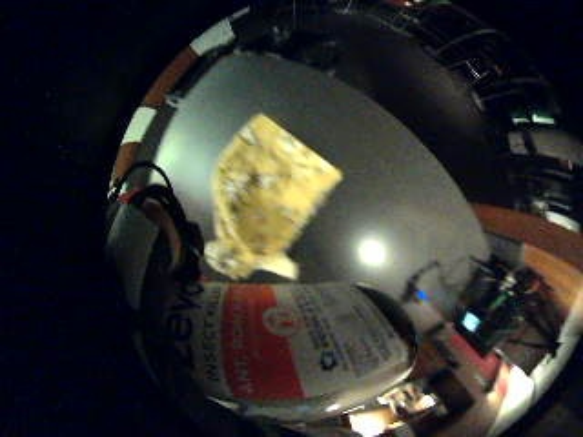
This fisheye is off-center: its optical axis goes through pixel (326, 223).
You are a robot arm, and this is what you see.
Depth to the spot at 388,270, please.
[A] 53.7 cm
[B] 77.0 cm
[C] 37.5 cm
C
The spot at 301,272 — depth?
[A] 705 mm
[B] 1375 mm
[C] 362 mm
C
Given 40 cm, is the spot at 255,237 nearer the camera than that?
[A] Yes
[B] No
A
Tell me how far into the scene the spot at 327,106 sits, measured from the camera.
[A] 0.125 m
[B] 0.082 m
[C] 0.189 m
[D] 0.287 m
D
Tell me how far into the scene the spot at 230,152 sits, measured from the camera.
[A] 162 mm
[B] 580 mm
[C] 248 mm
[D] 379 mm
C
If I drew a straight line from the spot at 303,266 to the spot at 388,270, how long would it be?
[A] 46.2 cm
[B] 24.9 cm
B
